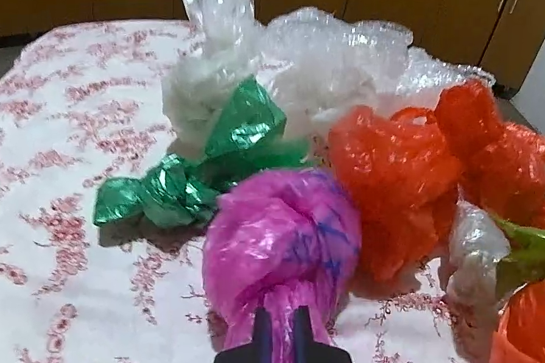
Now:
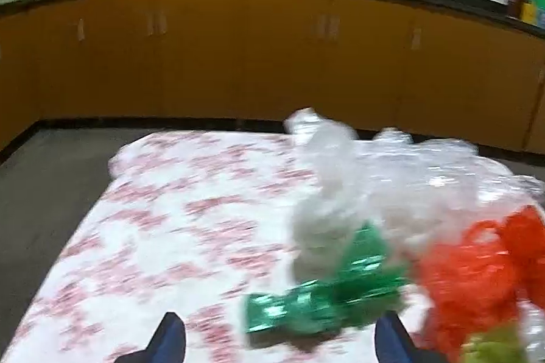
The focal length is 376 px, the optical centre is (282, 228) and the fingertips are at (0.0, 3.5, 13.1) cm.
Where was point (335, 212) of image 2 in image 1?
[216, 74]
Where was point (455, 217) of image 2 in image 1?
[379, 99]
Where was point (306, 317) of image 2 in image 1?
[165, 202]
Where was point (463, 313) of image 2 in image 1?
[386, 203]
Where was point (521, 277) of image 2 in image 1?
[462, 171]
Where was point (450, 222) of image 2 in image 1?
[373, 101]
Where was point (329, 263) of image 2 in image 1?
[210, 141]
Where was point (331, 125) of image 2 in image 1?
out of view
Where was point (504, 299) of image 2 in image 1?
[440, 194]
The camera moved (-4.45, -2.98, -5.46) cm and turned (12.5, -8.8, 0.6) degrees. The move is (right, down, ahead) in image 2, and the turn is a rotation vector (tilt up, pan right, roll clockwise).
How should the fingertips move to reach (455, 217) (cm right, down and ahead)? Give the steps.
Match in image 1: (379, 99)
Lens distortion: too large to triangulate
Depth by eye ≈ 28.7 cm
Right of the camera ≈ 14.3 cm
Down from the camera ≈ -0.9 cm
From the fingertips = (right, down, depth) − fingertips = (14.3, -0.9, 28.7) − (0.0, 3.5, 13.1) = (14.3, -4.4, 15.6) cm
Would closing now pinch that exact spot? no
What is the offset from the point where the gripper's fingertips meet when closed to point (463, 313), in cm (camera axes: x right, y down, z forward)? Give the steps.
Match in image 1: (386, 203)
Lens distortion: too large to triangulate
Depth by eye ≈ 20.5 cm
Right of the camera ≈ 11.0 cm
Down from the camera ≈ 5.1 cm
From the fingertips = (right, down, depth) − fingertips = (11.0, 5.1, 20.5) − (0.0, 3.5, 13.1) = (11.0, 1.6, 7.4) cm
Would closing now pinch that exact spot? no
